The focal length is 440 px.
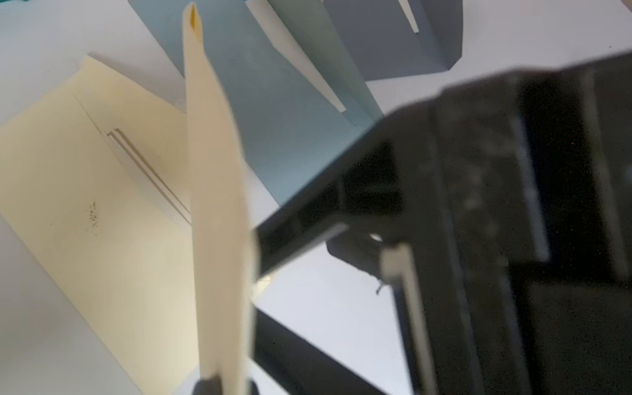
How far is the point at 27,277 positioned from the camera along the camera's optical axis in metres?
0.27

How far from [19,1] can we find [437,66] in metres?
0.37

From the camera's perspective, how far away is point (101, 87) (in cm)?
31.6

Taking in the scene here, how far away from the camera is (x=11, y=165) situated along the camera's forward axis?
10.99 inches

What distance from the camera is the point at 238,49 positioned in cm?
36.4

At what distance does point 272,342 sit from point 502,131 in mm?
71

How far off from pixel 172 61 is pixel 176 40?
0.02 m

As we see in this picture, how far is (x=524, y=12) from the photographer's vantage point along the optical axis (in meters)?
0.47

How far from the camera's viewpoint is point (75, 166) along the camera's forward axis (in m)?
0.29

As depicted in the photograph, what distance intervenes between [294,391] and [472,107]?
7.0 cm

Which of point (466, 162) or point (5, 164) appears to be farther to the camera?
point (5, 164)

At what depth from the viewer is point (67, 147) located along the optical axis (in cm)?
29.5

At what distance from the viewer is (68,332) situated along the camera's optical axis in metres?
0.27

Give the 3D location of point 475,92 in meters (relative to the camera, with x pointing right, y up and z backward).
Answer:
(0.020, 0.013, -0.063)

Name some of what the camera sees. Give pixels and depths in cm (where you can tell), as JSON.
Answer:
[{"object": "blue-grey envelope", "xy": [252, 64], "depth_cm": 36.3}, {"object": "held cream envelope", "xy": [216, 207]}]

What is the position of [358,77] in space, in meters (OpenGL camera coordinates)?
(0.030, 0.089, -0.351)

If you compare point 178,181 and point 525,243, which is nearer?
point 525,243

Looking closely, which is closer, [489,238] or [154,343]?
[489,238]
